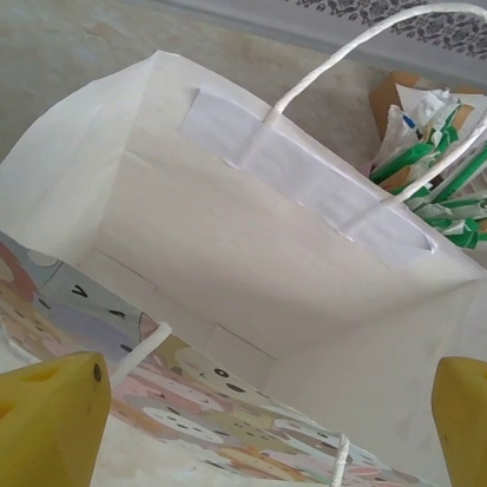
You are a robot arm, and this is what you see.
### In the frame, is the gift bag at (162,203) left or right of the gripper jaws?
left

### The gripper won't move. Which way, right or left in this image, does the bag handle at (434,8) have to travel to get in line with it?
left

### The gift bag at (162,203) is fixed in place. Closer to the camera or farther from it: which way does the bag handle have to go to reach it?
farther

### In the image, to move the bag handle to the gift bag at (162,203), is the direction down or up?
down

